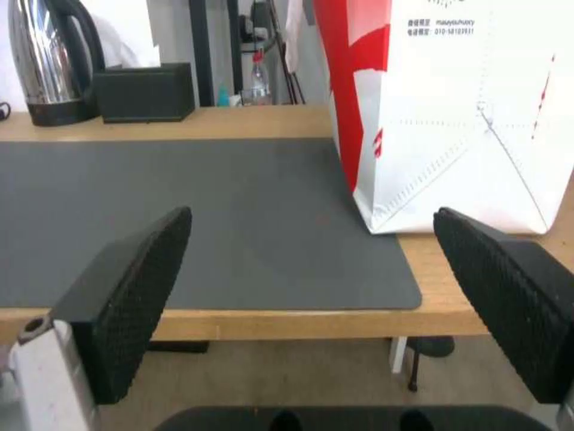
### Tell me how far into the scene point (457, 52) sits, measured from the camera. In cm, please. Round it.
25

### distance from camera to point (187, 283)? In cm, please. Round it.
26

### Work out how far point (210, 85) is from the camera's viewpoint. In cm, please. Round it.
100

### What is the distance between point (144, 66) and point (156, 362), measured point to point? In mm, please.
934

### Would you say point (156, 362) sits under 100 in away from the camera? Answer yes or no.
yes

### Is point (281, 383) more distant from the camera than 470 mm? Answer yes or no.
yes

